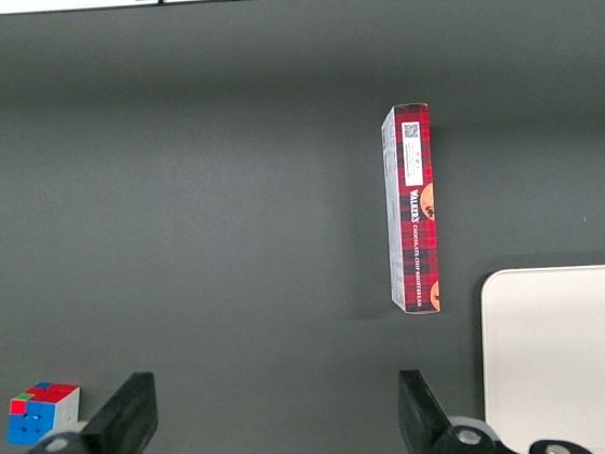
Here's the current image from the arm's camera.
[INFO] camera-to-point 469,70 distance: 56.1 centimeters
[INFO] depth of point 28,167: 56.5 centimeters
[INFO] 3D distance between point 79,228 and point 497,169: 56.9 centimeters
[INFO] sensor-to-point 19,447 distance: 55.8 centimeters
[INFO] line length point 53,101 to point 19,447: 47.1 centimeters
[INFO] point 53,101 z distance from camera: 56.6 centimeters
